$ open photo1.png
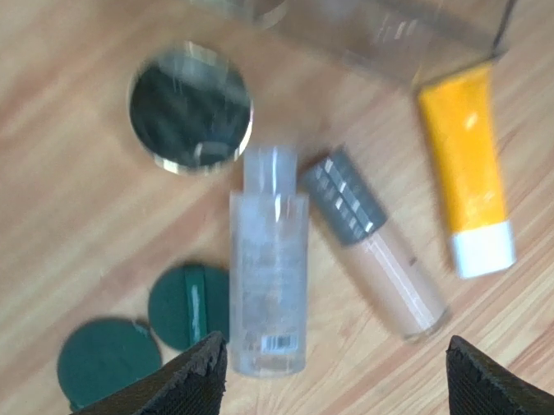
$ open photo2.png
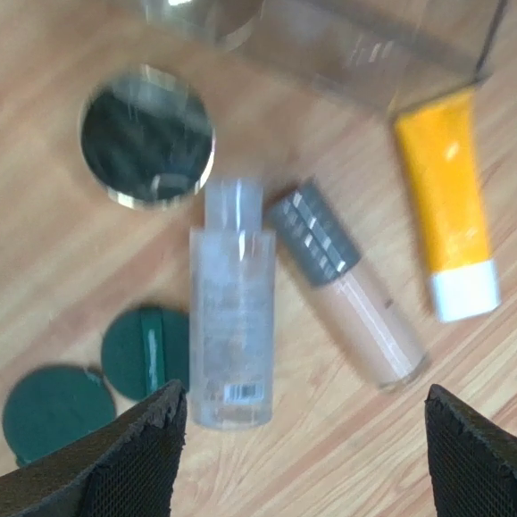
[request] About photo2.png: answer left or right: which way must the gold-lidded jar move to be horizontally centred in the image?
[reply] Right
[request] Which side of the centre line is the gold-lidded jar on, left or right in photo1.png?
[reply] Left
